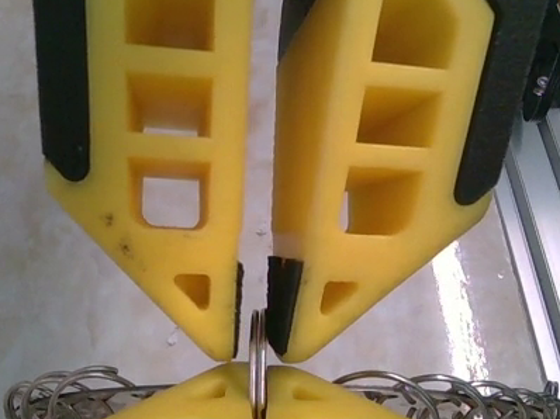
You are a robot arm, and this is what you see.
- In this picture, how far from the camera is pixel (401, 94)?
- I'd estimate 73 millimetres.
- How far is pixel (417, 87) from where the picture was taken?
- Roughly 72 millimetres.
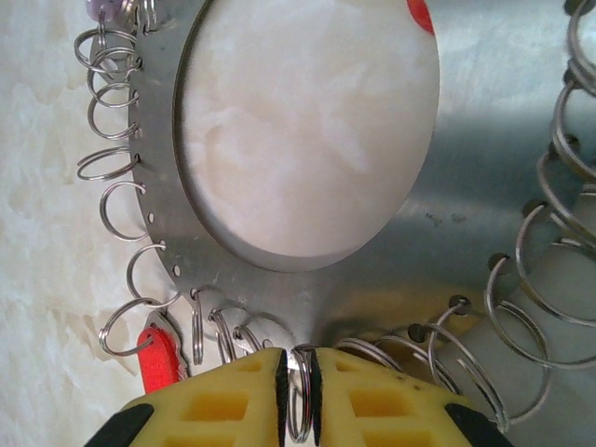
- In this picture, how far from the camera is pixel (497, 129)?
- I'd estimate 70 millimetres.
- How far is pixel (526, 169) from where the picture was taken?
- Roughly 68 millimetres.
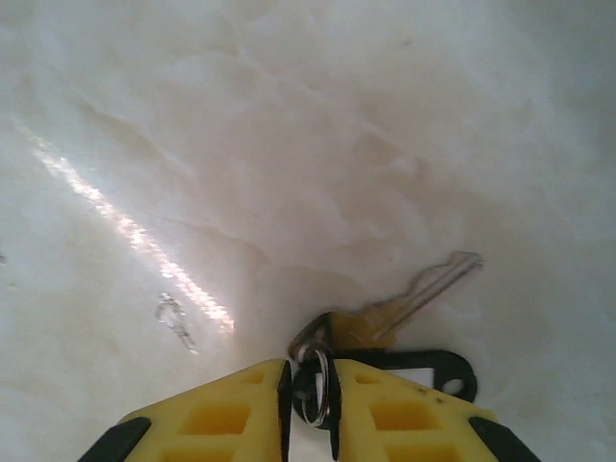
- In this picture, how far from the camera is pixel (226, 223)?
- I'd estimate 93 millimetres.
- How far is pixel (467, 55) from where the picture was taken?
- Roughly 81 millimetres.
